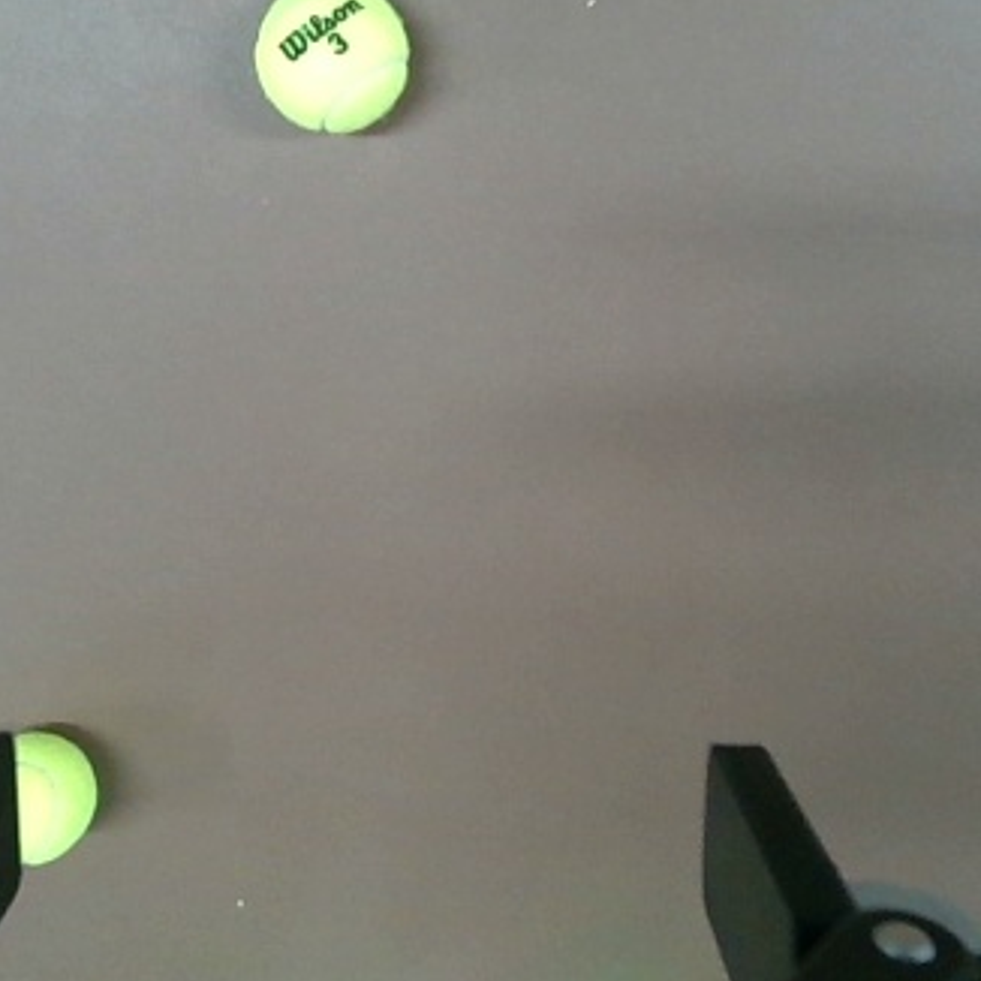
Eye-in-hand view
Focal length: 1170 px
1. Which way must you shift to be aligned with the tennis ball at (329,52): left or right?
Left
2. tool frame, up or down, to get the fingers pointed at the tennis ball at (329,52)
Up
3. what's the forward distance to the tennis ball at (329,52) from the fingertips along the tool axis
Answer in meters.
0.350 meters
